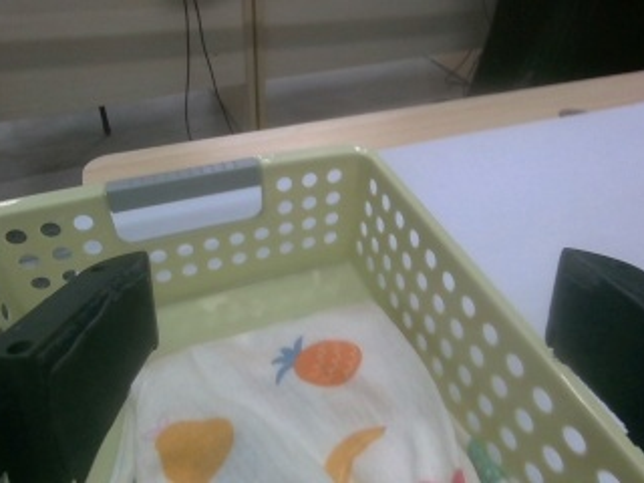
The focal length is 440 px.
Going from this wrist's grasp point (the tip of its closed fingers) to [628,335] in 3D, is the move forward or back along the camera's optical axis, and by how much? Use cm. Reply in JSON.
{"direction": "back", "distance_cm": 4.0}

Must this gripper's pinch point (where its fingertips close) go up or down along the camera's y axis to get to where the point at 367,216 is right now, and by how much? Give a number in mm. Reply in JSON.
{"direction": "up", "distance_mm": 22}

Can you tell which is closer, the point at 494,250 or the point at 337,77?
the point at 494,250

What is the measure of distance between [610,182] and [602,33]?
3.606 feet

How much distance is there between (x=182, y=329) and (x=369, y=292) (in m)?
0.115

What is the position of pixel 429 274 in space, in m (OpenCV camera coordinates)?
(0.051, 0.016, 0.211)

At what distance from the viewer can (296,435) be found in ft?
0.634

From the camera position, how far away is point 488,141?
429 millimetres

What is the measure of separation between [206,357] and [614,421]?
0.169 m

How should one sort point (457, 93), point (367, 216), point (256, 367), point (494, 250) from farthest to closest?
point (457, 93)
point (494, 250)
point (367, 216)
point (256, 367)

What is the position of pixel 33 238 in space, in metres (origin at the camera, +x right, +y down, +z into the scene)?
(-0.139, -0.001, 0.205)

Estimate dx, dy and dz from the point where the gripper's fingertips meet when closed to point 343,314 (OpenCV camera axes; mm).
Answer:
(5, 33, 126)

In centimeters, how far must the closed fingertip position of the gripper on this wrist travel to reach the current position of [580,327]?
5.3

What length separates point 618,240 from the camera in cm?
33.7

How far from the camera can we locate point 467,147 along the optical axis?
1.374ft

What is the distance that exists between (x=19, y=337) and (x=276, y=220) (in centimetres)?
19.9

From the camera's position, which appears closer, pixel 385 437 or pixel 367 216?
pixel 385 437

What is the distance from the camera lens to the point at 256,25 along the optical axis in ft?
4.337

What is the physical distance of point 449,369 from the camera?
8.20 inches

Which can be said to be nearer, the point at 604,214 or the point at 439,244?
the point at 439,244

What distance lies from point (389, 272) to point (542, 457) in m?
0.114

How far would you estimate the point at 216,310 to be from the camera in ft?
0.855

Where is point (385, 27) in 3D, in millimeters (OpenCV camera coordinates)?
(217, -739, 1506)

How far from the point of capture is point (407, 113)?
0.503 metres

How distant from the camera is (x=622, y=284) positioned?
7.6 cm

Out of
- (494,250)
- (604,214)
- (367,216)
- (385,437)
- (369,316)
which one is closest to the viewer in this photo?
(385,437)

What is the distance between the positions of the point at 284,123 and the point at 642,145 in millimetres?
1332
